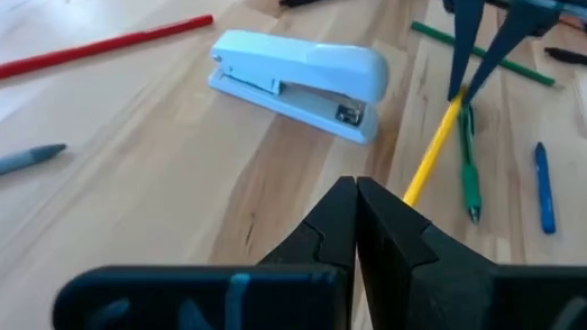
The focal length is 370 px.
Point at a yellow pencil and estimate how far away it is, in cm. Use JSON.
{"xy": [421, 175], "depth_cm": 24.9}
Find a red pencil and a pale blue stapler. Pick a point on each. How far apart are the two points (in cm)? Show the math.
Red pencil: pixel (15, 67), depth ≈ 22.2 cm
Pale blue stapler: pixel (314, 80), depth ≈ 23.4 cm
Gap in the image plane ≈ 18.5 cm
Depth gap = 23.4 − 22.2 = 1.2 cm
Straight-line distance = √(gap in the image plane² + depth gap²) = √(18.5² + 1.2²) = 18.5 cm
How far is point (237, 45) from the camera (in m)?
0.238
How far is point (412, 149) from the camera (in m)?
0.266
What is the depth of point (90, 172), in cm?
19.5
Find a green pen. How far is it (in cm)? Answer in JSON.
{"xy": [466, 118], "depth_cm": 29.8}
